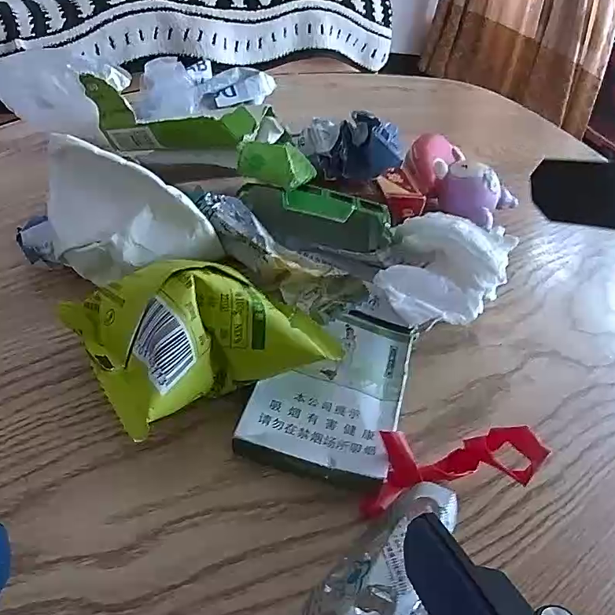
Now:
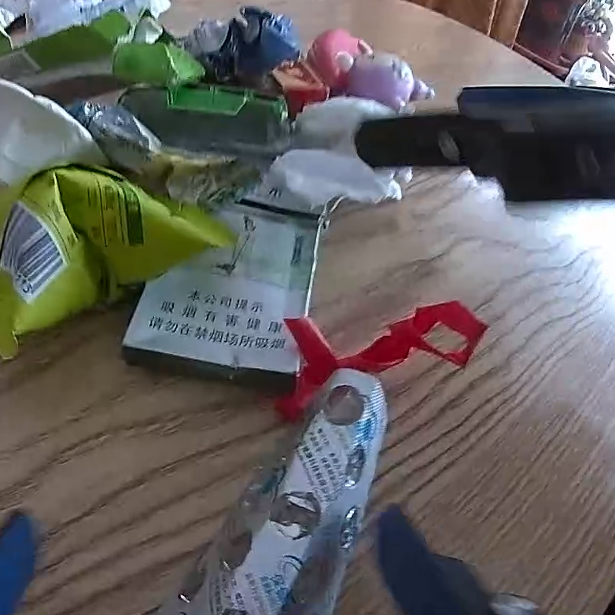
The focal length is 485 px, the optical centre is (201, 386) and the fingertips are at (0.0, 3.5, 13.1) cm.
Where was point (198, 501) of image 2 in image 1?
[286, 580]
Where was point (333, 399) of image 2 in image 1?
[415, 508]
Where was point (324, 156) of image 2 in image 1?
[422, 274]
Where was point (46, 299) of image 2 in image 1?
[175, 391]
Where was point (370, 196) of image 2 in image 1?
[461, 318]
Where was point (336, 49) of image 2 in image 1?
[433, 155]
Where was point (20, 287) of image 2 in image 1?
[155, 379]
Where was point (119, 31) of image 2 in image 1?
[245, 128]
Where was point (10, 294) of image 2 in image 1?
[142, 382]
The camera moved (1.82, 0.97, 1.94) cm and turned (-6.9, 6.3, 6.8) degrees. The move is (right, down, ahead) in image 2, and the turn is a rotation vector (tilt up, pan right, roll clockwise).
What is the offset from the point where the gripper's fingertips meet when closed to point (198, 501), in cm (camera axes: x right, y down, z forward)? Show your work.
Match in image 1: (286, 580)
Lens distortion: too large to triangulate
Depth by eye ~ 13.9 cm
Right of the camera = (x - centre x) * depth / focal length = (198 - 201) * 13.9 / 485 = -0.1 cm
Down from the camera = (y - centre y) * depth / focal length = (501 - 386) * 13.9 / 485 = 3.3 cm
Offset = (right, down, depth) - fingertips = (-0.1, 3.3, 13.9) - (0.0, 3.5, 13.1) = (-0.1, -0.2, 0.8) cm
Would the fingertips close on that exact spot? maybe
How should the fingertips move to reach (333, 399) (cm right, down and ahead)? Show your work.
Match in image 1: (415, 508)
Lens distortion: too large to triangulate
Depth by eye ~ 12.2 cm
Right of the camera = (x - centre x) * depth / focal length = (333 - 201) * 12.2 / 485 = 3.3 cm
Down from the camera = (y - centre y) * depth / focal length = (399 - 386) * 12.2 / 485 = 0.3 cm
Offset = (right, down, depth) - fingertips = (3.3, 0.3, 12.2) - (0.0, 3.5, 13.1) = (3.3, -3.2, -0.9) cm
Would the fingertips close on that exact spot? no
